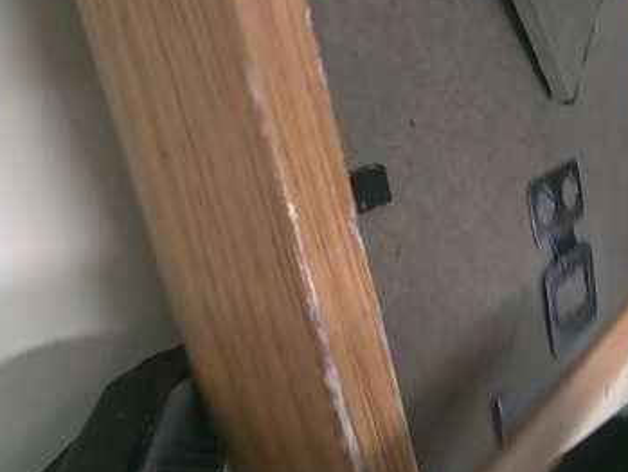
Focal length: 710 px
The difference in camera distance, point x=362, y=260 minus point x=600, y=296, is -52 mm.
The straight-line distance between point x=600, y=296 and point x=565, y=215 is 21 mm.
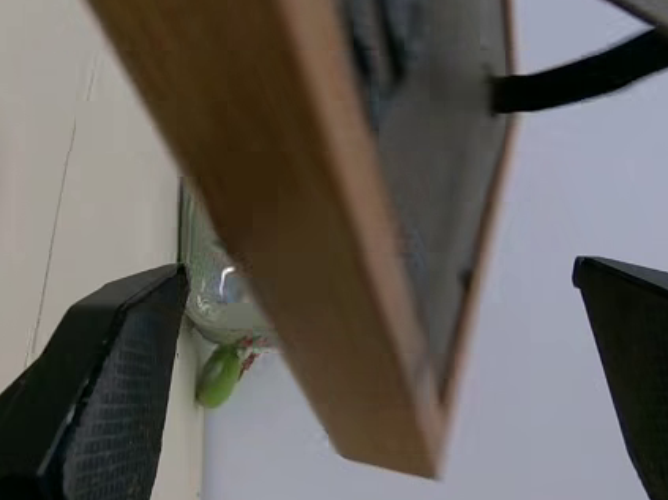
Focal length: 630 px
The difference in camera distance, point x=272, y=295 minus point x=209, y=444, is -517 mm.
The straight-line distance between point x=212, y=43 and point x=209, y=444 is 595 mm.
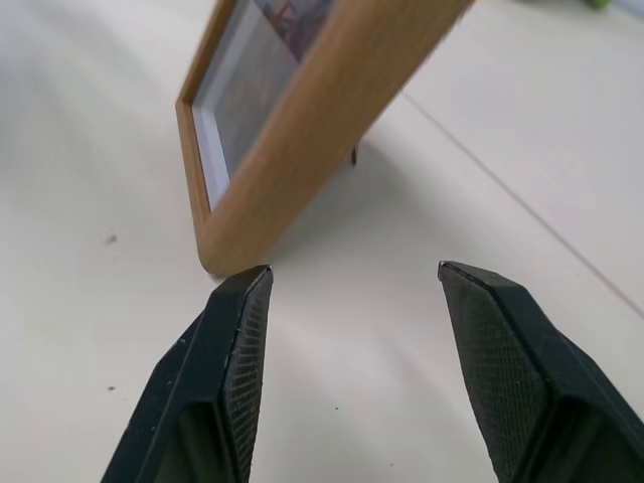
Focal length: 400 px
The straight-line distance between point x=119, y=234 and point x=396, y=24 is 143 mm.
